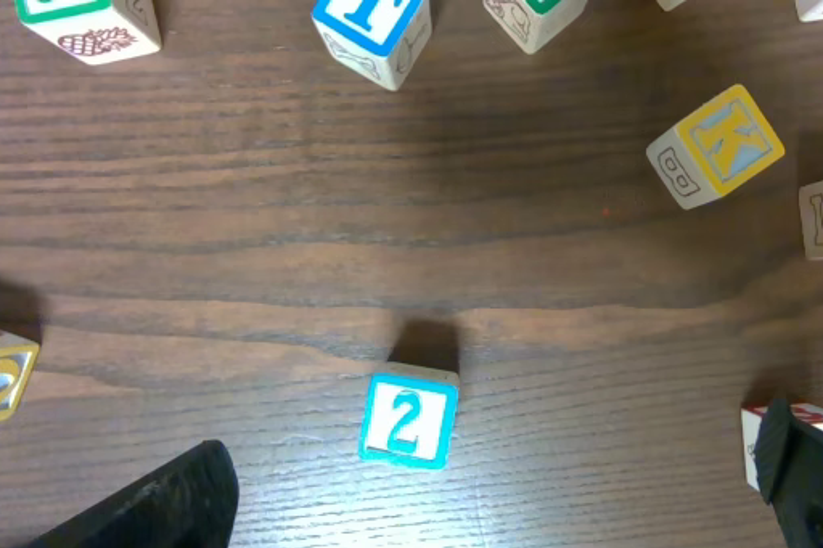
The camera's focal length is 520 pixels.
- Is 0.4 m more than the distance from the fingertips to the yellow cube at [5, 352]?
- Yes
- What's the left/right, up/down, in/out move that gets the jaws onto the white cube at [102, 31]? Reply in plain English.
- That's 0.134 m to the left, 0.077 m up and 0.127 m forward.
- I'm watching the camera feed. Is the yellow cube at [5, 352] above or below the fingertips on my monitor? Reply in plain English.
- In the picture, the yellow cube at [5, 352] is above the fingertips.
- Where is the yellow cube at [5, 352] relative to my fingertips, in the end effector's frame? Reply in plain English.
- In the end effector's own frame, reaching the yellow cube at [5, 352] takes a move of 0.170 m to the left, 0.026 m down and 0.083 m forward.
